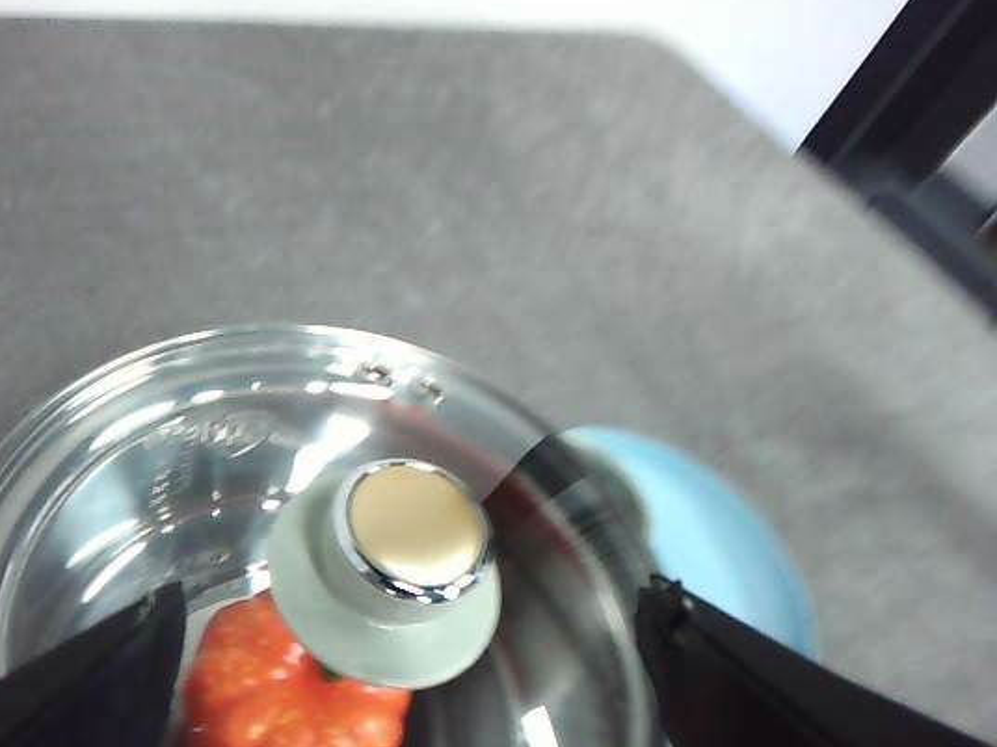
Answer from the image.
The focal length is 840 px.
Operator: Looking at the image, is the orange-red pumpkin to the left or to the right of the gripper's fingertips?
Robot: left
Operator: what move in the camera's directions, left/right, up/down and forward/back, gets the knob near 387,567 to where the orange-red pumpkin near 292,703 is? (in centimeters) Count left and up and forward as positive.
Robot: (3.2, -5.1, 5.3)
